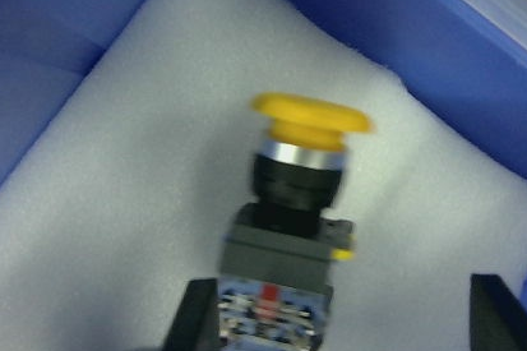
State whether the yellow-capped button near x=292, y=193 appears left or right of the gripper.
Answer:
Left
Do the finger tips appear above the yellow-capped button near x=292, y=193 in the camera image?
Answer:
No
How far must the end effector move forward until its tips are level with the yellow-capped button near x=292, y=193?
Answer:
2.0 centimetres
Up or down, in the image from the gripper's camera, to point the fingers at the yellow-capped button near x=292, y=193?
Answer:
Up
